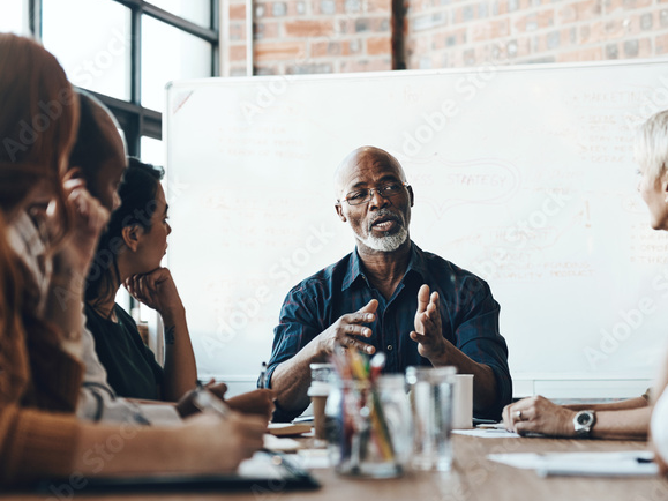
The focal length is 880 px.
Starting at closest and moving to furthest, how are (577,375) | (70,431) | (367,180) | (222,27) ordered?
(70,431) → (367,180) → (577,375) → (222,27)

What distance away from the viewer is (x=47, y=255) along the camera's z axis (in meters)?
1.31

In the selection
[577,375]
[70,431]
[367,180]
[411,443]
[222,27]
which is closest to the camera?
[70,431]

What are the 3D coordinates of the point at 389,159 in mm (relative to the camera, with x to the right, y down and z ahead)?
(170, -276, 2689)

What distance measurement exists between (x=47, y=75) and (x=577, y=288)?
264 centimetres

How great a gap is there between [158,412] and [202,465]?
0.45m

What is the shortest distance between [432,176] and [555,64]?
2.16 feet

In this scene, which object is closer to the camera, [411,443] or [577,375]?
[411,443]

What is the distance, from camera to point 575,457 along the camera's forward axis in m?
1.27

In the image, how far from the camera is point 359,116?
11.9 ft

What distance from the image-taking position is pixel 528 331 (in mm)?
3423

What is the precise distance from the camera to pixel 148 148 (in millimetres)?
4037

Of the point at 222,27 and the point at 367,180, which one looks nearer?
the point at 367,180

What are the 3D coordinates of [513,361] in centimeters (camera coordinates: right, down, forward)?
(71, 44, 342)

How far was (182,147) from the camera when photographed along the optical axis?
3.71 meters

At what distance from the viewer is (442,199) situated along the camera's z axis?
11.6 ft

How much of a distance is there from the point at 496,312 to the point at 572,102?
1292 mm

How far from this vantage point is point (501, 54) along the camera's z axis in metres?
3.88

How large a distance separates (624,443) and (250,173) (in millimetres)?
2395

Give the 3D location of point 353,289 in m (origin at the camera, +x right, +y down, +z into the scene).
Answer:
(0.06, 0.12, 2.61)

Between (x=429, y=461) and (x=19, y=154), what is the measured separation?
666 mm

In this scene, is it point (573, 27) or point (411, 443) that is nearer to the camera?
point (411, 443)

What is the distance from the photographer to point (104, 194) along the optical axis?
1.60 metres
